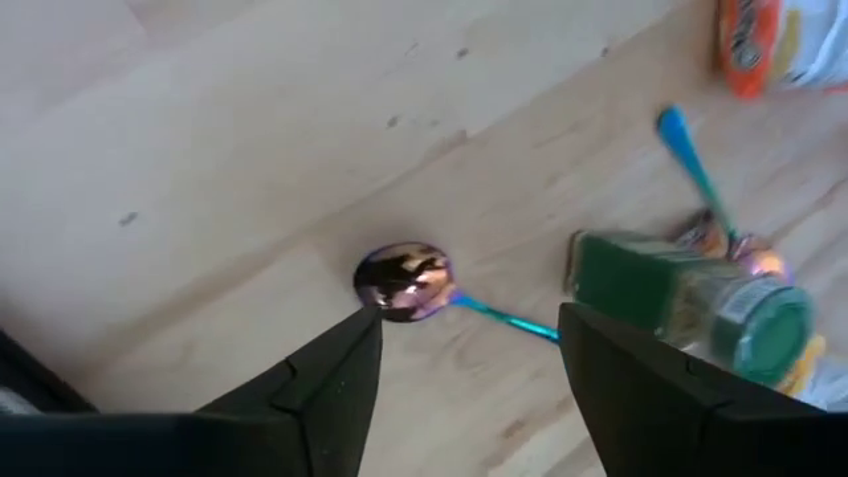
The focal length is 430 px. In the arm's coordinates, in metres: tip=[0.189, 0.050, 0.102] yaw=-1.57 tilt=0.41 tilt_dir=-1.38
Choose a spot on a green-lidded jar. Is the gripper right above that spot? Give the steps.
Green-lidded jar: pixel (701, 298)
Where the gripper would land: (362, 227)
Gap right in the picture ≈ 0.122 m
Gap up in the picture ≈ -0.023 m
Picture right, in the arm's axes = (cos(yaw), sin(yaw)) = (cos(-1.57), sin(-1.57)) = (0.001, -1.000)
Picture up, in the arm's axes = (-sin(yaw), cos(yaw)) = (1.000, 0.001)
Move = gap right × picture right + gap up × picture up = 0.122 × (0.001, -1.000) + (-0.023) × (1.000, 0.001) = (-0.023, -0.122) m
Goal = tip + move = (0.189, 0.050) + (-0.023, -0.122) = (0.166, -0.072) m
Length of the move = √((-0.023)² + (-0.122)²) = 0.124 m
Lined up (within 0.02 m)? 0.124 ≥ 0.02, so no
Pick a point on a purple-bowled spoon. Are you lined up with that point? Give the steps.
Purple-bowled spoon: pixel (403, 281)
Where the gripper would land: (362, 227)
Gap right in the picture ≈ 0.014 m
Gap up in the picture ≈ -0.024 m
Picture right, in the arm's axes = (cos(yaw), sin(yaw)) = (cos(-1.57), sin(-1.57)) = (0.001, -1.000)
Picture up, in the arm's axes = (-sin(yaw), cos(yaw)) = (1.000, 0.001)
Move = gap right × picture right + gap up × picture up = 0.014 × (0.001, -1.000) + (-0.024) × (1.000, 0.001) = (-0.024, -0.014) m
Goal = tip + move = (0.189, 0.050) + (-0.024, -0.014) = (0.165, 0.036) m
Length of the move = √((-0.024)² + (-0.014)²) = 0.028 m
Lined up (within 0.02 m)? 0.028 ≥ 0.02, so no
